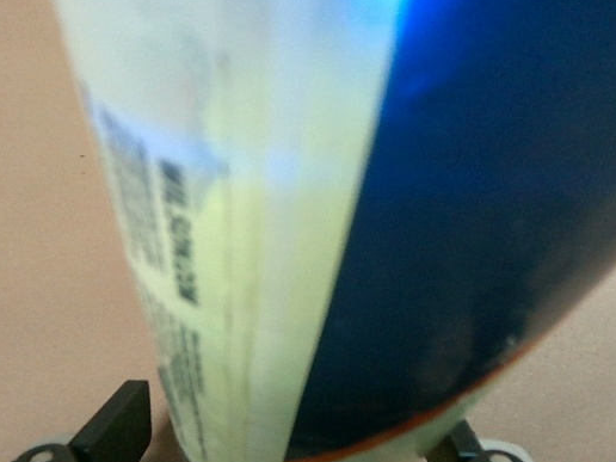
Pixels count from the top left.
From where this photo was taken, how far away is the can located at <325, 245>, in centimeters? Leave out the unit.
7.9

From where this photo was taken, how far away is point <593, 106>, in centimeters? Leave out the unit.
6.6

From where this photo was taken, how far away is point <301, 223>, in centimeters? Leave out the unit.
7.8

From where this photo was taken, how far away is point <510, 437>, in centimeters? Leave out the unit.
16.7

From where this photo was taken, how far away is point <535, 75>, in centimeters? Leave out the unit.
6.4

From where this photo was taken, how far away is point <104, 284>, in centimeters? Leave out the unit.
19.0

